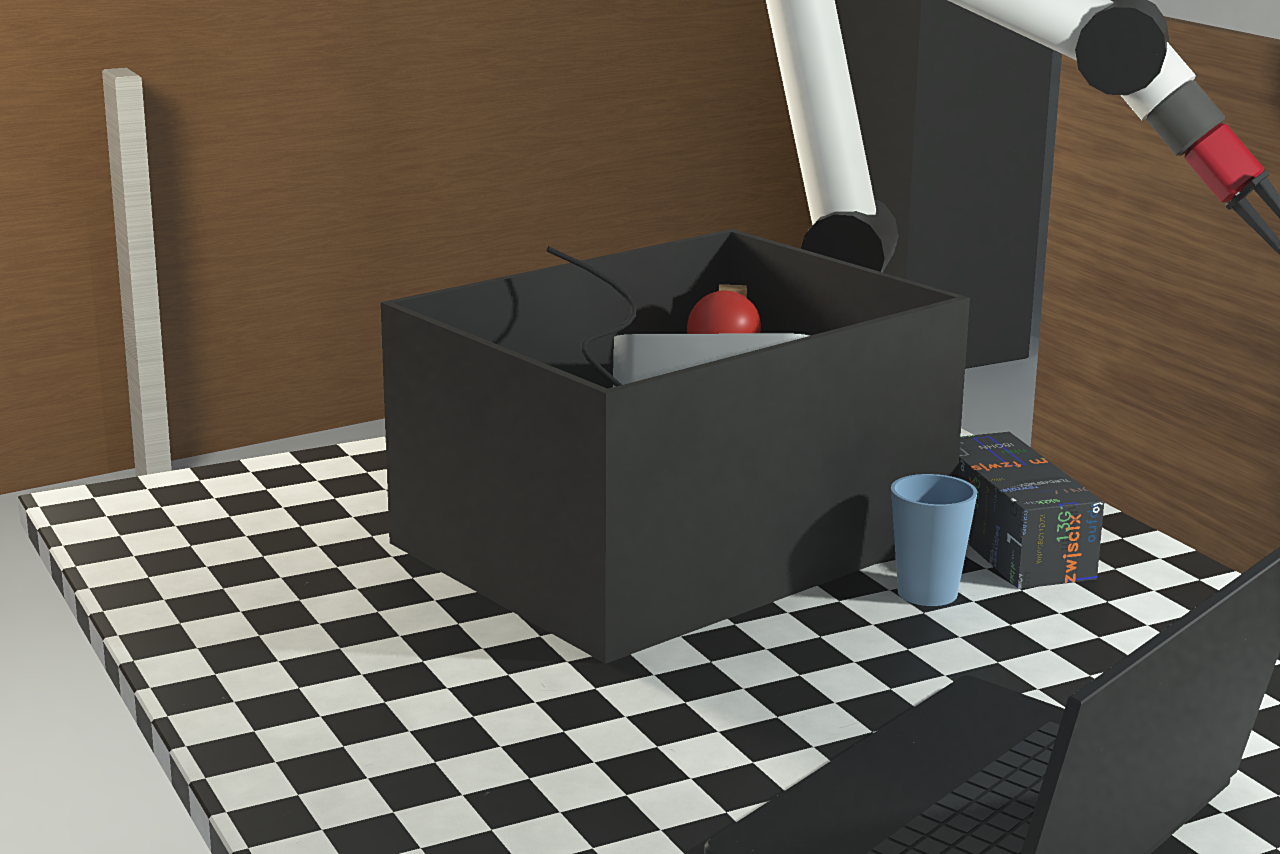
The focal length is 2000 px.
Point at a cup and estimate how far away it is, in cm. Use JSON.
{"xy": [931, 535], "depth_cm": 161.5}
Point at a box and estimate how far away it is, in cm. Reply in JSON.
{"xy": [1029, 513], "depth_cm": 165.4}
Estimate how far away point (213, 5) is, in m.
4.017
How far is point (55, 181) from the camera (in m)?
3.943
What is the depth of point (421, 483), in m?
1.693
